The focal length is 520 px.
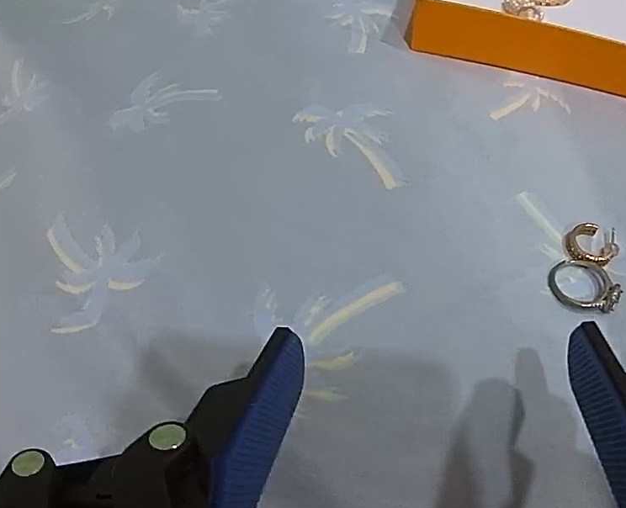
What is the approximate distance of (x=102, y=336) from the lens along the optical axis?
0.152 metres

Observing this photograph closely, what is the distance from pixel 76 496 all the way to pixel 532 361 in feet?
0.407

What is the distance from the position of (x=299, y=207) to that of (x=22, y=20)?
10.14 inches

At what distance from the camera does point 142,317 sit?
15.5cm

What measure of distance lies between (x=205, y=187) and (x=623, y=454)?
159 mm

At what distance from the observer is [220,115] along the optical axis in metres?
0.213

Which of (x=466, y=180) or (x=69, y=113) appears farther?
(x=69, y=113)

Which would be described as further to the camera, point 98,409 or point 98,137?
point 98,137

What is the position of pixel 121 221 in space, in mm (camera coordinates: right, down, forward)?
(-70, -10, 179)

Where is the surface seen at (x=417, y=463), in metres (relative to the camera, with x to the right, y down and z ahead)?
(0.025, 0.055, 0.125)

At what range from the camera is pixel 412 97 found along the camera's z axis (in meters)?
0.218

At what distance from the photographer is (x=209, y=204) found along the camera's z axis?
0.601ft

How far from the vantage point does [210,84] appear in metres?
0.227

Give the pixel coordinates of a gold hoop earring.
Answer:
(589, 244)

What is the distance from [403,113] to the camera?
212 mm

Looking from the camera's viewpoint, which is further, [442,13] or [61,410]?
[442,13]

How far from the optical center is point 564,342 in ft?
0.470

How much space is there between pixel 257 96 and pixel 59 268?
11.3cm

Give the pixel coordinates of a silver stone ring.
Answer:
(589,292)
